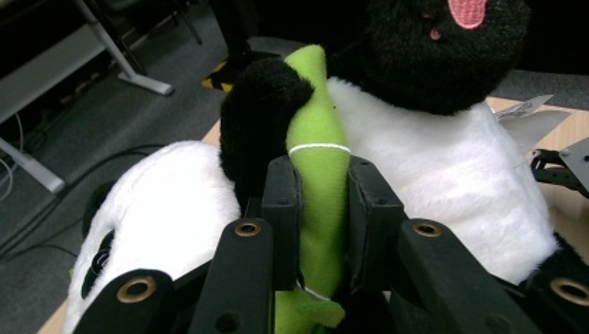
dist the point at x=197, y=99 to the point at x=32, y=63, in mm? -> That's roughly 820 millimeters.
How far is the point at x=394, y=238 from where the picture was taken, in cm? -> 7.8 centimeters from the camera.
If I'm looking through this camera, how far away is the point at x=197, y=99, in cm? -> Around 173.0 centimeters.
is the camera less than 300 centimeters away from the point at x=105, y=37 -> yep
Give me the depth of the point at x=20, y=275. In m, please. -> Roughly 1.217 meters.
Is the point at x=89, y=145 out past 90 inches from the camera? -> nope
